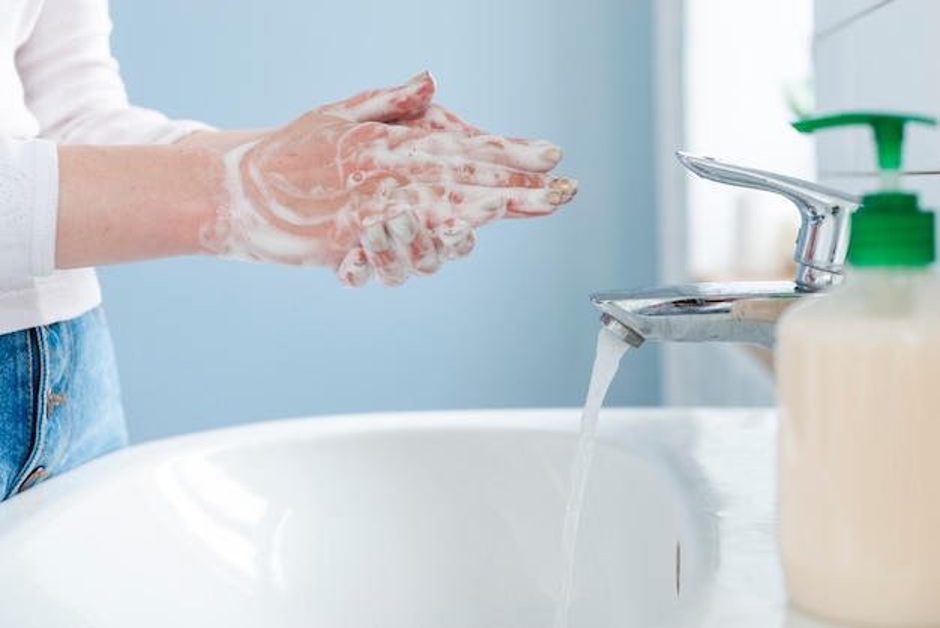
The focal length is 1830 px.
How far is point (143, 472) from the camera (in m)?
1.045
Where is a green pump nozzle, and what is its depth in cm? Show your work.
Pixel: (886, 206)
Edges: (864, 113), (903, 265)
Span in pixels = √((903 − 864)² + (265 − 113)²) = 157 px
Actual span ≈ 5.6 cm
Distance = focal length × actual span ÷ span in pixels = 1830 × 5.6 ÷ 157 = 65.3 cm
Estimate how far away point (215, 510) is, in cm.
105.8
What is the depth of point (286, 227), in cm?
96.5
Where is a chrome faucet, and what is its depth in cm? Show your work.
Pixel: (741, 296)
Edges: (626, 341), (858, 197)
Span in pixels = √((858 − 626)² + (341 − 197)²) = 273 px
Actual span ≈ 12.9 cm
Distance = focal length × actual span ÷ span in pixels = 1830 × 12.9 ÷ 273 = 86.5 cm
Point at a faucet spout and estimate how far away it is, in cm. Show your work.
Pixel: (698, 311)
Edges: (601, 316), (811, 293)
Span in pixels = √((811 − 601)² + (316 − 293)²) = 211 px
Actual span ≈ 10.1 cm
Distance = focal length × actual span ÷ span in pixels = 1830 × 10.1 ÷ 211 = 87.6 cm
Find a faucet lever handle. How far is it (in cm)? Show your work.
Pixel: (813, 215)
Edges: (679, 150), (846, 254)
Span in pixels = √((846 − 679)² + (254 − 150)²) = 197 px
Actual span ≈ 9.1 cm
Distance = focal length × actual span ÷ span in pixels = 1830 × 9.1 ÷ 197 = 84.5 cm
